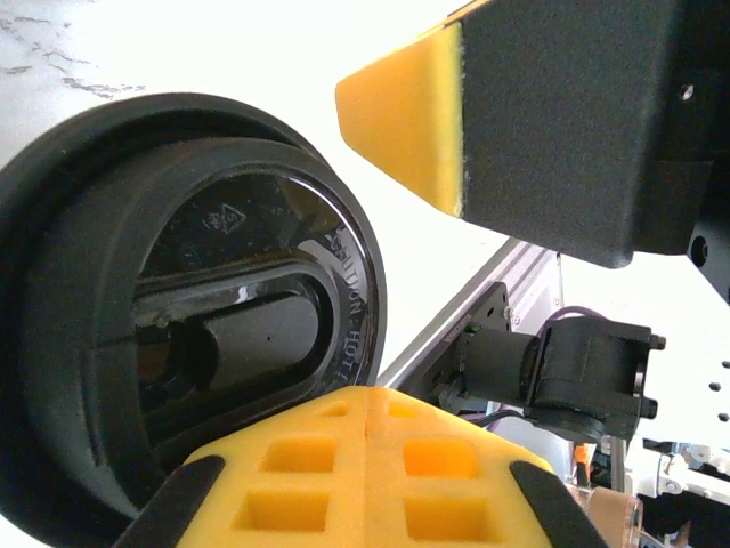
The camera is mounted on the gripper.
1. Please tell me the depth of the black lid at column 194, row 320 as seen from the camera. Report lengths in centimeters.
Estimated at 7.2 cm.
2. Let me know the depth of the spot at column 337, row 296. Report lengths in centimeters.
Looks like 9.8 cm.
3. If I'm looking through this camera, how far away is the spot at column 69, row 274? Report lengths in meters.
The camera is 0.060 m from the spot at column 69, row 274.
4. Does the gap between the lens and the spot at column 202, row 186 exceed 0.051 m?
Yep.
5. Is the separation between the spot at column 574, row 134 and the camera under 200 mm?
Yep.
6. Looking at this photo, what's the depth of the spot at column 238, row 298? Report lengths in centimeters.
7.8 cm.
